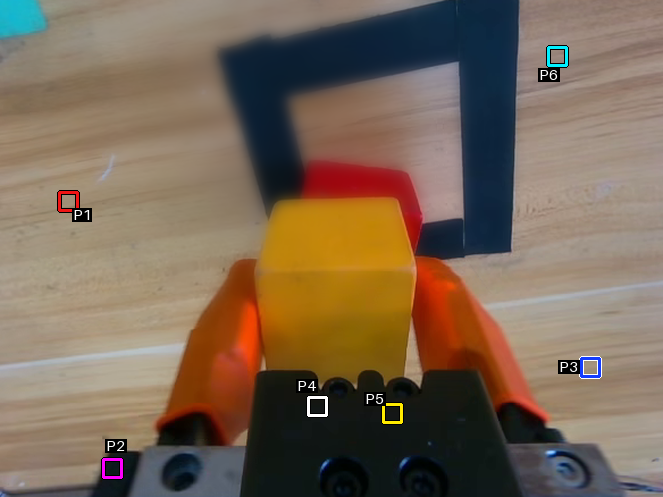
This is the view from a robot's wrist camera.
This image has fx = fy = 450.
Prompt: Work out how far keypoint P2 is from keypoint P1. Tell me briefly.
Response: 0.145 m or so.

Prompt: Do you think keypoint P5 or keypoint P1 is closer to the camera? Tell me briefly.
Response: Going with keypoint P5.

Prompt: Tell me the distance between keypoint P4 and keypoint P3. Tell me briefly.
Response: roughly 0.210 m

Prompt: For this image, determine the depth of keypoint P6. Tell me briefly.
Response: About 0.155 m from the camera.

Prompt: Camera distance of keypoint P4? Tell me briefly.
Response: About 0.076 m from the camera.

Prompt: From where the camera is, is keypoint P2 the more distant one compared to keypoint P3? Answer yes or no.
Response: no

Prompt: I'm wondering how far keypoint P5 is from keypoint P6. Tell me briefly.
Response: They're about 0.141 m apart.

